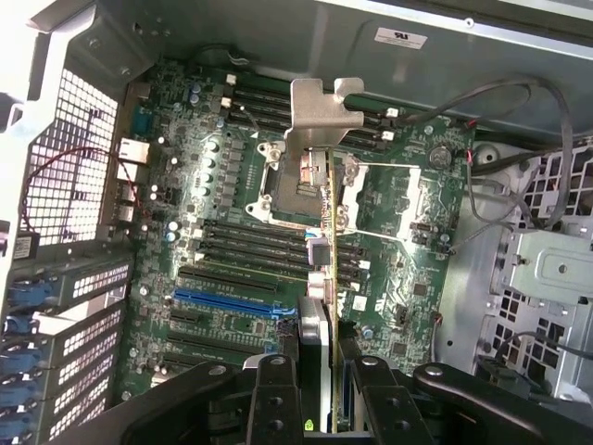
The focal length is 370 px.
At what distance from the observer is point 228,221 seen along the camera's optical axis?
0.332 meters

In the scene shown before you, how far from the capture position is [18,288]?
208 millimetres

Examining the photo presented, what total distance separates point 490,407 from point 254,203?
0.264 metres

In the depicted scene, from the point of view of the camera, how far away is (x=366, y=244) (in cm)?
33.5

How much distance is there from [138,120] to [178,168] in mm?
52

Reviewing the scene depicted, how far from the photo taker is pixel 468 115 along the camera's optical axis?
32.3 cm

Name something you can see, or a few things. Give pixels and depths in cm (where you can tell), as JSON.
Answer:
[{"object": "gpu", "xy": [320, 117]}, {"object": "motherboard", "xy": [233, 270], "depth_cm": 33.2}]

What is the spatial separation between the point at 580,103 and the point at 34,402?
41.8cm

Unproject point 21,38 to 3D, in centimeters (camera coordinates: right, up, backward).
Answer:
(-14.6, 10.1, -19.3)

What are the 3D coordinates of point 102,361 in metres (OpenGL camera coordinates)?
(-0.162, -0.112, -0.303)

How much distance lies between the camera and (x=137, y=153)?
300 millimetres

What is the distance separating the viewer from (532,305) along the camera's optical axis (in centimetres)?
30.8

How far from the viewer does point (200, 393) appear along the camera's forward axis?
9.3cm

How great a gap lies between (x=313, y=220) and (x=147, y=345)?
0.192 metres

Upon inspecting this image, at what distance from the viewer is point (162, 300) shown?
0.334 m

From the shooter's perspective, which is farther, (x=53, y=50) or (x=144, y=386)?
(x=144, y=386)

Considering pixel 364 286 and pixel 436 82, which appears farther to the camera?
pixel 364 286

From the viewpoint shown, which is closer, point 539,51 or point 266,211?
point 539,51
